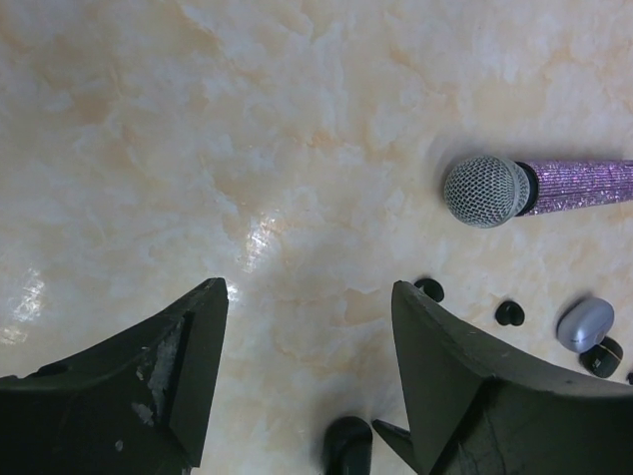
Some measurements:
The purple glitter microphone lies ahead of the gripper tips, along the gripper axis, by 12 centimetres.
In this image, the purple glitter microphone sits on the gripper's right.
